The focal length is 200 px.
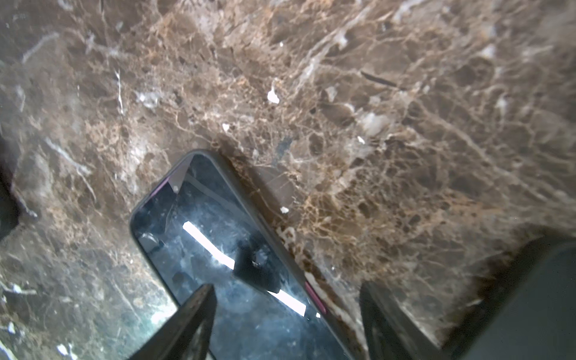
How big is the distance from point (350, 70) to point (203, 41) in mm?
83

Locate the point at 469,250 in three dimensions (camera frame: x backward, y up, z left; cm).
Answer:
(-9.2, -3.0, -8.2)

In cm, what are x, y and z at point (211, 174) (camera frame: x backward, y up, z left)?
(-10.7, 0.2, 4.1)

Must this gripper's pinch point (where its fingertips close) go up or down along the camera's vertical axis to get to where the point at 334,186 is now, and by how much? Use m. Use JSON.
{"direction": "up", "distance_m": 0.047}

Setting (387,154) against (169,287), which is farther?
(169,287)

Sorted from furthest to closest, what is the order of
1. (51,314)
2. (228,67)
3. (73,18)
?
(51,314) → (73,18) → (228,67)

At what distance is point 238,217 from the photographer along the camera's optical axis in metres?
0.106

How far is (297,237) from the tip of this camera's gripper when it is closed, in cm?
2.6

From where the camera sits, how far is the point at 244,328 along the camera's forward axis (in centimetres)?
11.2

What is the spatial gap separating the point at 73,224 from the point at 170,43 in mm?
142

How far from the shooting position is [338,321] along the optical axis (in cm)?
10.8

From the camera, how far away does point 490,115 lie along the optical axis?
86mm

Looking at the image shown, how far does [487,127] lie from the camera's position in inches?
3.40

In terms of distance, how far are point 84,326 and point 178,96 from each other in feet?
0.596

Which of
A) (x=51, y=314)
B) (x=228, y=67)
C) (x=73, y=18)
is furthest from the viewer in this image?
(x=51, y=314)

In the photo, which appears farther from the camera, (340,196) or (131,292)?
(131,292)

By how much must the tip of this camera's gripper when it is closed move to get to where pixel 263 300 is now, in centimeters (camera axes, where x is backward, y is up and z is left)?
(-1.3, -1.0, 1.2)

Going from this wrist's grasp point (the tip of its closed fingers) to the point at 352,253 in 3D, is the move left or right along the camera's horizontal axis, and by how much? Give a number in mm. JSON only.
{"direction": "right", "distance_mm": 34}

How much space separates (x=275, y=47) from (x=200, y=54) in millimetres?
45

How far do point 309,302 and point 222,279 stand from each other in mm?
48

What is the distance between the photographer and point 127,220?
13.7 centimetres

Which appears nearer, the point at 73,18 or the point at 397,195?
the point at 397,195

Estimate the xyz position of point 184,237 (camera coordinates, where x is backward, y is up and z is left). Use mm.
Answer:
(-115, -31, 59)

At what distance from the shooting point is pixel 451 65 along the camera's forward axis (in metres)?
0.088

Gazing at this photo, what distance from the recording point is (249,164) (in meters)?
0.113

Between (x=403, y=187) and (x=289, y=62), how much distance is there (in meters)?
0.081

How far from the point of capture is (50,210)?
0.154m
